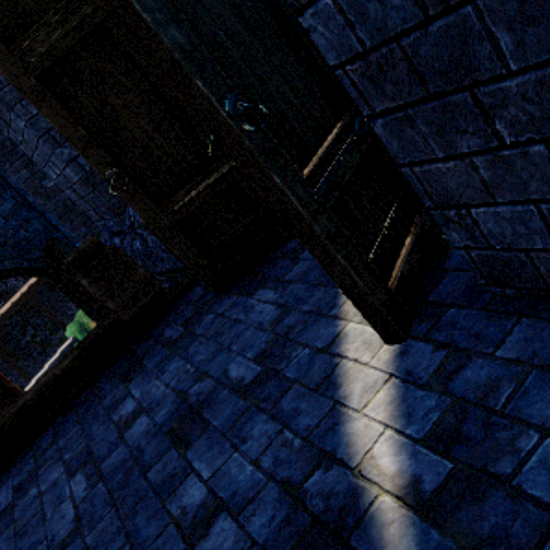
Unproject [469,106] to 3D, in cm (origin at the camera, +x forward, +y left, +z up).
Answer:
(152, -52, 44)

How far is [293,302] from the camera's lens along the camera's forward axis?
3.39m

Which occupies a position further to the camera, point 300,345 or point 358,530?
point 300,345

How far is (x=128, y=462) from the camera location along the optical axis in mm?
3231

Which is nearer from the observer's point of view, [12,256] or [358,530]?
[358,530]

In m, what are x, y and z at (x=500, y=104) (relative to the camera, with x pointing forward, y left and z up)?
(1.43, -0.57, 0.42)

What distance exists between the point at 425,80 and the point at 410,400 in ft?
3.41

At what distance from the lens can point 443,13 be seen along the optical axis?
1.37 metres

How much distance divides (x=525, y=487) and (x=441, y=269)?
128cm

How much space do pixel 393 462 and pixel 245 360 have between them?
1.52m

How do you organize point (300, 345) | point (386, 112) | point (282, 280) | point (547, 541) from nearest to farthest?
point (547, 541) → point (386, 112) → point (300, 345) → point (282, 280)

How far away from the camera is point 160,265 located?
6454 mm

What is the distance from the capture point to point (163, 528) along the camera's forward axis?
246 centimetres

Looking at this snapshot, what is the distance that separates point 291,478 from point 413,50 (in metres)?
1.47

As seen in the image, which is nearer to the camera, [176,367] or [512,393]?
[512,393]

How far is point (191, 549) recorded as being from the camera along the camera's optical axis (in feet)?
7.26

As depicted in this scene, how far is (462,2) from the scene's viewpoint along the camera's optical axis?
1.31 m

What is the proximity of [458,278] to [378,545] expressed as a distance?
118 centimetres

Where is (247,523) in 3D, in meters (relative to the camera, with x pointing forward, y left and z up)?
(2.10, 0.09, -0.88)

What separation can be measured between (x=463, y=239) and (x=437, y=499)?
89cm

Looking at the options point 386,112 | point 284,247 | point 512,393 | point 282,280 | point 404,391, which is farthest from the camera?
point 284,247

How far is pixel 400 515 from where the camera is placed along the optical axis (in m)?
1.61

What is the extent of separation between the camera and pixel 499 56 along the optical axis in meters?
1.33
